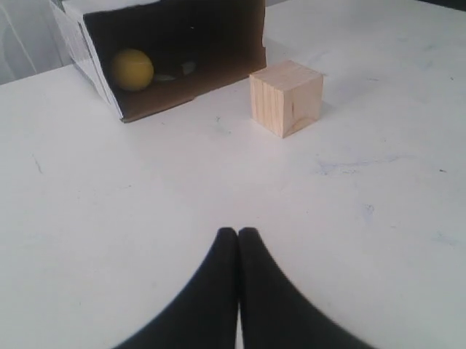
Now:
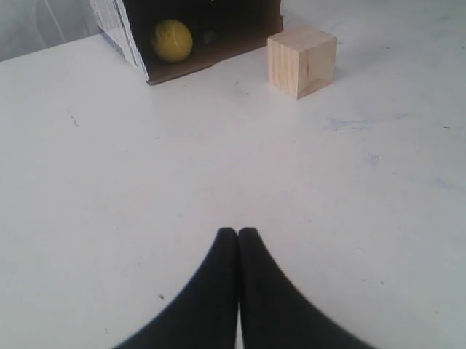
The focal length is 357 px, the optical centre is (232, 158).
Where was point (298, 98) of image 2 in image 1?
[283, 137]
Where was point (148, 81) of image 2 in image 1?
[121, 119]
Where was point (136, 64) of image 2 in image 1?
[108, 99]
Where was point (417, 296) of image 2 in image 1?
out of view
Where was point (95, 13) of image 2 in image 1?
[66, 44]
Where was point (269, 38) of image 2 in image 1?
[251, 75]
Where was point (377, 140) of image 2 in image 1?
[370, 187]
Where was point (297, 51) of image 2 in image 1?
[281, 91]
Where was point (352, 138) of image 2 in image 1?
[343, 185]
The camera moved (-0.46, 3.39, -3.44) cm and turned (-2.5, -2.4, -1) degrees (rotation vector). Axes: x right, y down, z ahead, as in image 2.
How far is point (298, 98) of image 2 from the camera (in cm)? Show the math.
Match in image 1: (283, 137)
Lens distortion: small
With the camera's turn undone = (283, 137) rotated by (2.5, 2.4, 1) degrees = (299, 122)
Shift in y = 122 - 98 = 24 px
Pixels from centre = 122 - 158 = -36 px
Depth = (focal length × move down - pixels from centre × move ahead) / shift = (357 × 3.39 - (-36) × (-3.44)) / 24 = (1210.23 - 123.84) / 24 = 1086.39 / 24 = 45.3 cm
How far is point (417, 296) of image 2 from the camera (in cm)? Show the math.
Match in image 1: out of view, so can't triangulate
Depth ≈ 24.6 cm
